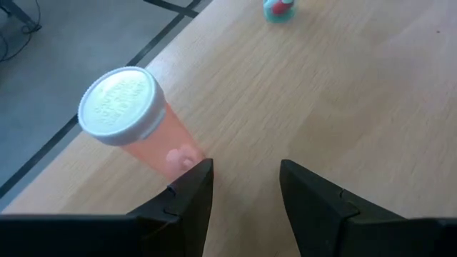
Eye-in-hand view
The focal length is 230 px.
To line the hand up with the pink bottle at column 139, row 124, how far left or right, and how far up or down?
Answer: Left 3.6 cm / up 3.4 cm.
